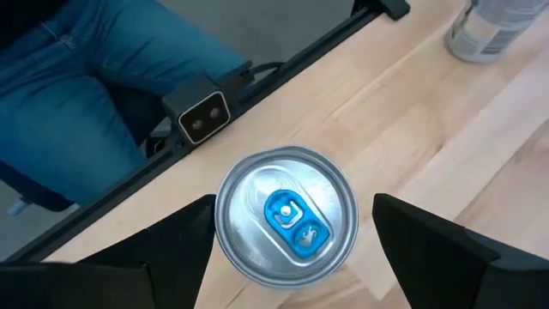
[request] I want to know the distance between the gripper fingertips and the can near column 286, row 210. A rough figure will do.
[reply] 8 millimetres.
